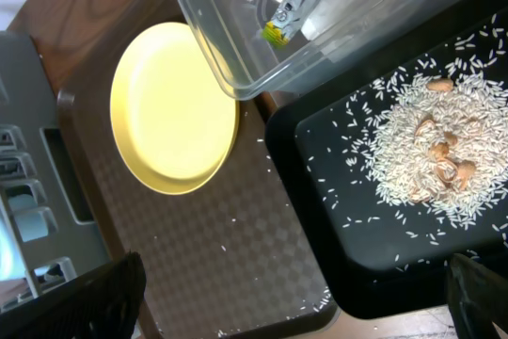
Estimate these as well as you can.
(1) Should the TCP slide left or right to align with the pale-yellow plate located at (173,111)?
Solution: Left.
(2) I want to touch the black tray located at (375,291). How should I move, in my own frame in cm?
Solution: Right 7.5 centimeters, down 14.0 centimeters, forward 12.9 centimeters.
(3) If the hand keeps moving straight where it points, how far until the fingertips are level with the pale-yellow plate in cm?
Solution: 27.4 centimeters.
